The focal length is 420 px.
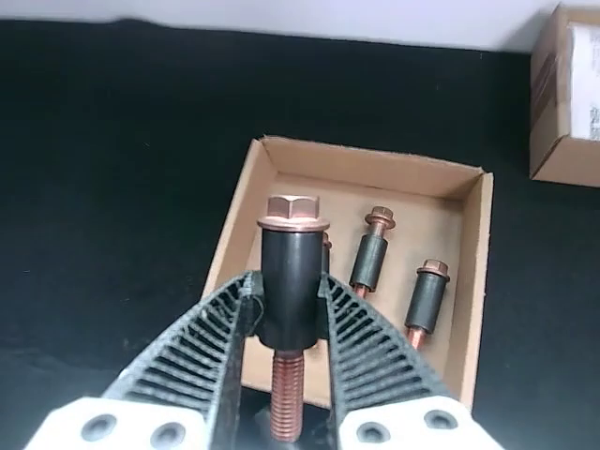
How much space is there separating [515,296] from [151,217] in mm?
253

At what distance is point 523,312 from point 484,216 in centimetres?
6.5

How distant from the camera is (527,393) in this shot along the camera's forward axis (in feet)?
0.800

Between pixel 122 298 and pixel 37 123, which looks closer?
pixel 122 298

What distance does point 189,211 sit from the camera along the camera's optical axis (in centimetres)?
31.4

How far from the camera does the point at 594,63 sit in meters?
0.276

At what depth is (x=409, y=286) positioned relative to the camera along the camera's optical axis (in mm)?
271

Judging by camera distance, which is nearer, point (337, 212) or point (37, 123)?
point (337, 212)

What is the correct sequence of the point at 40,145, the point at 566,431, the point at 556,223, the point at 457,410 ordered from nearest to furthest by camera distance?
the point at 457,410 → the point at 566,431 → the point at 556,223 → the point at 40,145

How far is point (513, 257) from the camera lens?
27.5cm

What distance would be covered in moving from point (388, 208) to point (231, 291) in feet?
0.592

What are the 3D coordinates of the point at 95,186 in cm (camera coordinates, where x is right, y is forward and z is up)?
(-15.6, 33.3, 2.6)

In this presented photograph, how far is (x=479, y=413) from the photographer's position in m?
0.243

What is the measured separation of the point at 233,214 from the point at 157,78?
17.6cm

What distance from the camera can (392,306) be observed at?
26.7cm

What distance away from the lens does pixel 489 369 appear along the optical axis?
25.1cm

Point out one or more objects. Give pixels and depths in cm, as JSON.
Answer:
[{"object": "open brown cardboard box", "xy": [375, 162], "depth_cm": 27.9}]

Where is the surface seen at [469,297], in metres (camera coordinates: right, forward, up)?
(0.099, 0.244, -0.045)
